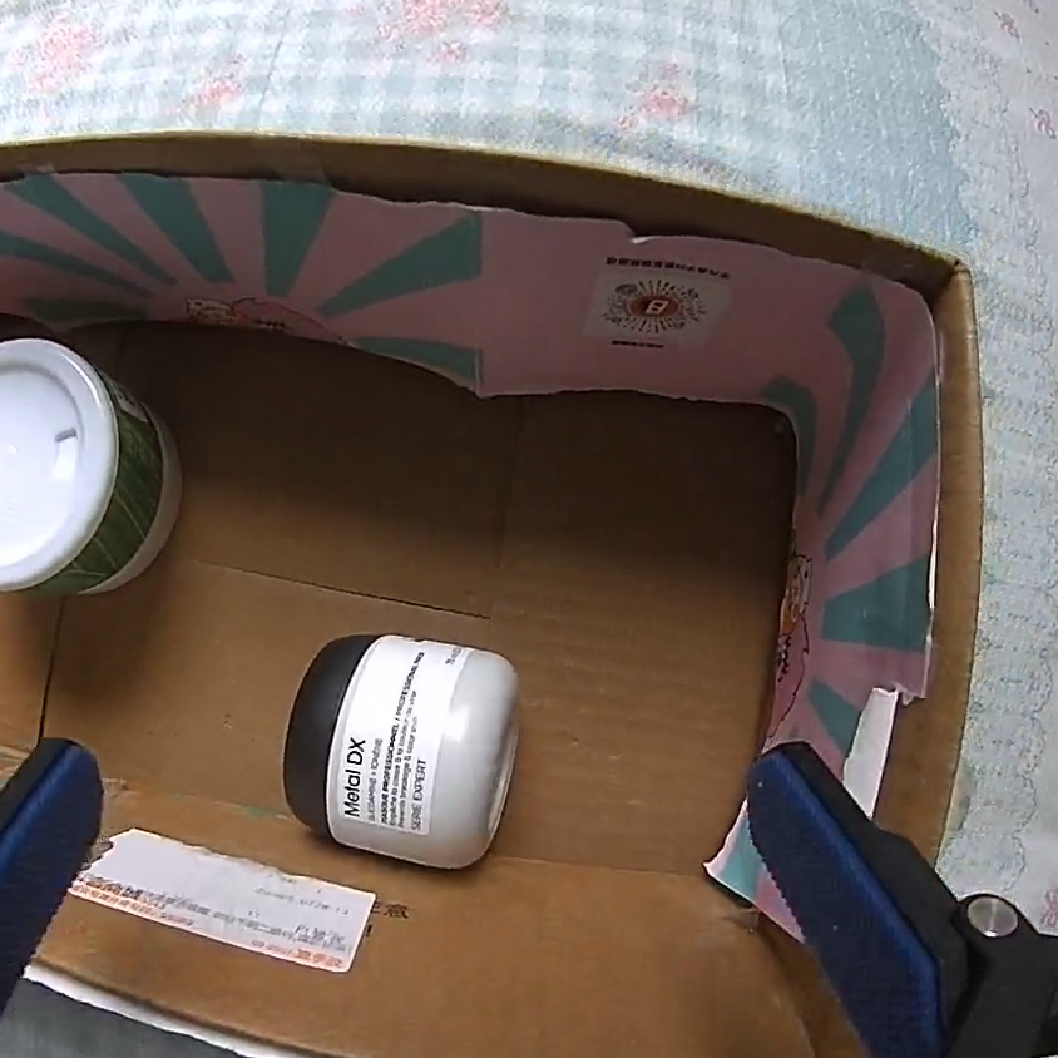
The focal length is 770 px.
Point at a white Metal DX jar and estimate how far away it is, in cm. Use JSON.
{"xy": [406, 754], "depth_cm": 16.2}
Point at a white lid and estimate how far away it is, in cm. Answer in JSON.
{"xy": [36, 468], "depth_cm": 18.2}
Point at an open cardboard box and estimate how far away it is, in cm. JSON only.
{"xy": [952, 453], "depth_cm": 11.5}
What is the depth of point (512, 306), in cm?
16.6
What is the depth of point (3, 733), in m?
0.23
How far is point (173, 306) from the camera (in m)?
0.21
